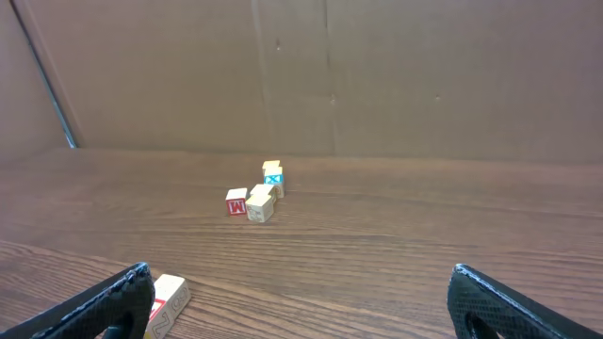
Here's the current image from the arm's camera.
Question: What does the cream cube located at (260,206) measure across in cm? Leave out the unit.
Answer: 3.8

